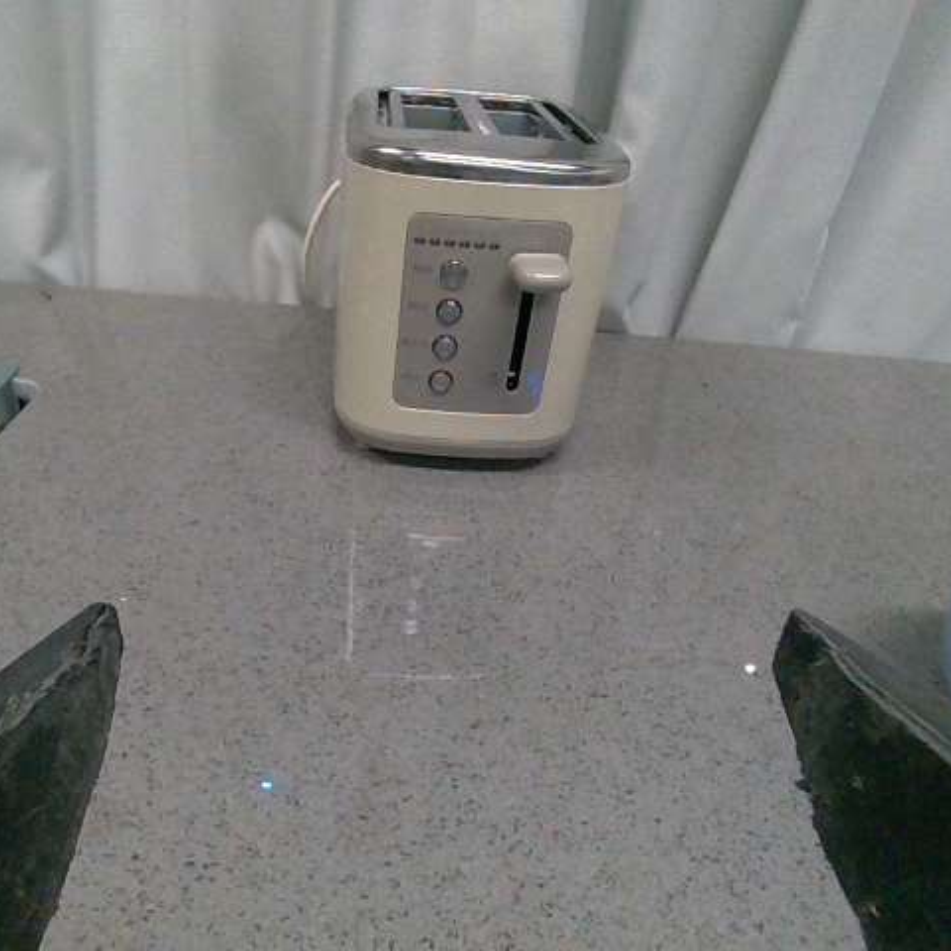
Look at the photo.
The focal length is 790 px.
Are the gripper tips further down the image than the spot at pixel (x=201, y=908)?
No.

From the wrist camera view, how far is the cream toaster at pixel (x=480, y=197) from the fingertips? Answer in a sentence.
The gap between the jaw tips and the cream toaster is about 0.343 m.

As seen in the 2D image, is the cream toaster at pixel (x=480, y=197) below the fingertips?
No.

